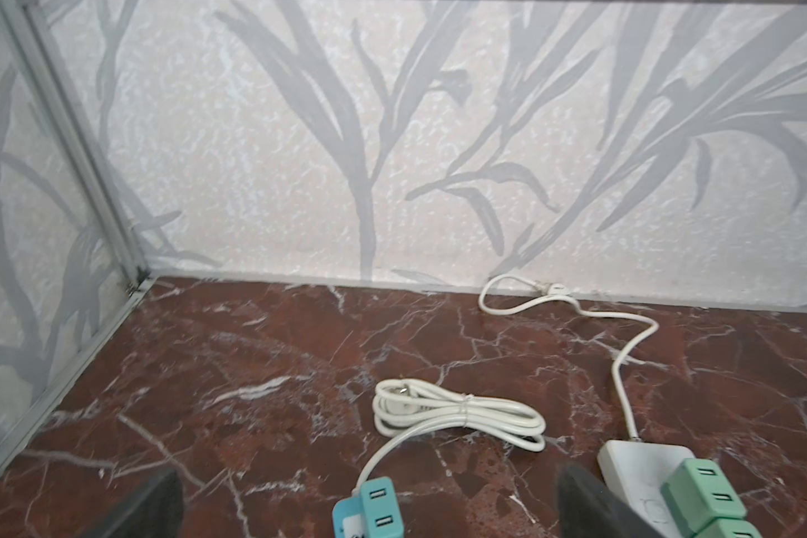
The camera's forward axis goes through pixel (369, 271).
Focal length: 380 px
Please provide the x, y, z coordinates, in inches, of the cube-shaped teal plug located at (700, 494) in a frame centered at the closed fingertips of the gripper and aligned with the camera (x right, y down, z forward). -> (10.0, 4.2, 7.6)
